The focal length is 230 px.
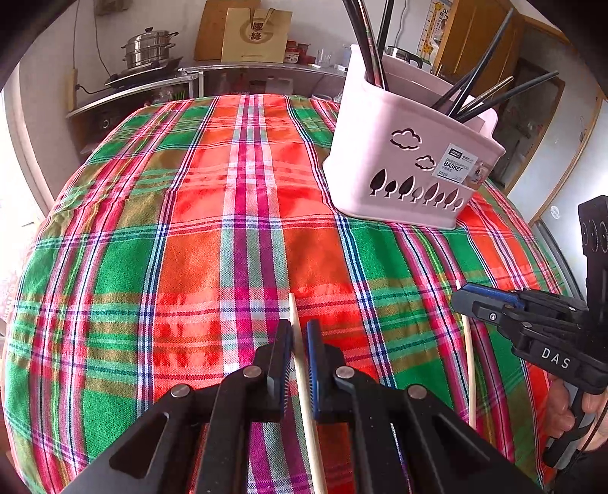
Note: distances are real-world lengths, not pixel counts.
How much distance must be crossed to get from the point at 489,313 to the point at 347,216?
0.140 metres

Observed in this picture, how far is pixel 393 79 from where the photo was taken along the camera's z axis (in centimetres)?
13.2

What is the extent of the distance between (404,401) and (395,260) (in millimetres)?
127

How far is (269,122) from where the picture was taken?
29.5 cm

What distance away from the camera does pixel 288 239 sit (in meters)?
0.163

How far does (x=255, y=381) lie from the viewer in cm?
7.1

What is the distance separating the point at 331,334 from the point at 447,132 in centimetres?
16.7

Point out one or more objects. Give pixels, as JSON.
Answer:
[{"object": "steel pot", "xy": [150, 49]}, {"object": "paper bag", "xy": [254, 34]}]

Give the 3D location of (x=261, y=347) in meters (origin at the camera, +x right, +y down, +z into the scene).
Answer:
(-0.017, 0.035, 0.096)

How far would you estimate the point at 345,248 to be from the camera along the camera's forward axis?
0.168 m

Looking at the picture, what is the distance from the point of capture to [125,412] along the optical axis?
0.080 m

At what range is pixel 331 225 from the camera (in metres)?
0.177

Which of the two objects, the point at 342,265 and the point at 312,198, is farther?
the point at 312,198

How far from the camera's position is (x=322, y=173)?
228 mm

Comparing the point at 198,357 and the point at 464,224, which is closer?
the point at 198,357

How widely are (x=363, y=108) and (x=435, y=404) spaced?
0.569 feet

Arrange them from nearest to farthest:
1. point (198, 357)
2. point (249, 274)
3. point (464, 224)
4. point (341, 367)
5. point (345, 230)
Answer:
point (341, 367)
point (198, 357)
point (249, 274)
point (345, 230)
point (464, 224)

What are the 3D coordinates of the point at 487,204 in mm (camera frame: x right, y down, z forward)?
(303, -100, 280)
